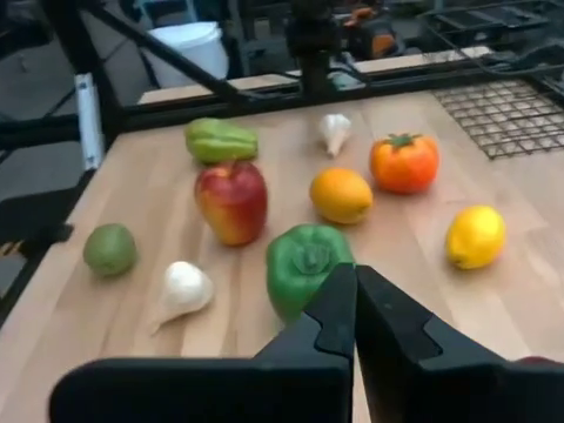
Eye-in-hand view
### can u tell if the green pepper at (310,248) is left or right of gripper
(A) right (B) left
B

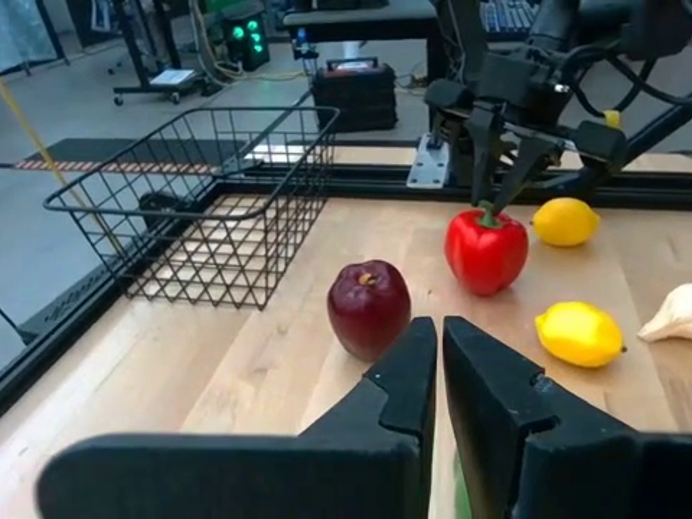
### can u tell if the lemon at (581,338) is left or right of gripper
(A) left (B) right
B

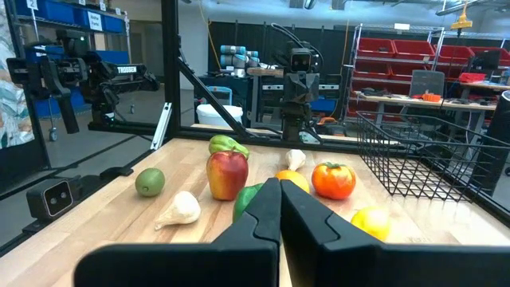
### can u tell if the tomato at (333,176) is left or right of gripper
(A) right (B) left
A

